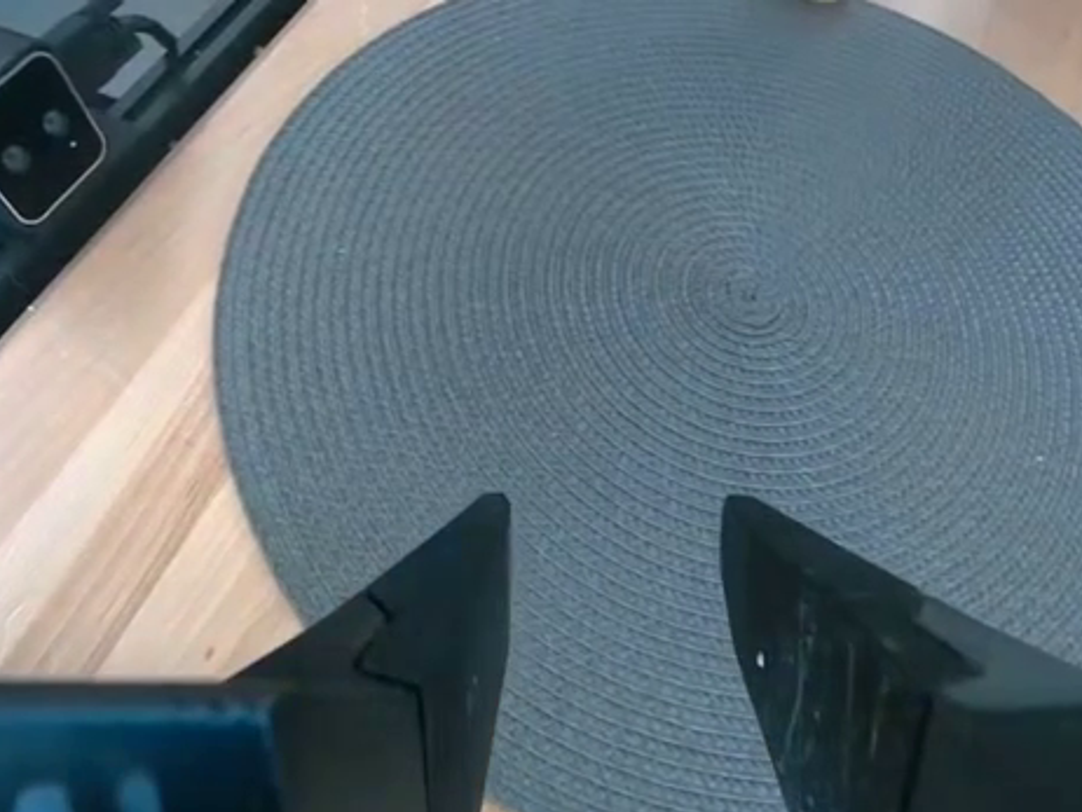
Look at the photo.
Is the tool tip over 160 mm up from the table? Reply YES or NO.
NO
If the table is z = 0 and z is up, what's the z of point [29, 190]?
26 mm
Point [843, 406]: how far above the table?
0 mm
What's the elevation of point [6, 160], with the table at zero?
37 mm
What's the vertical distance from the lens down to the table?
225 mm
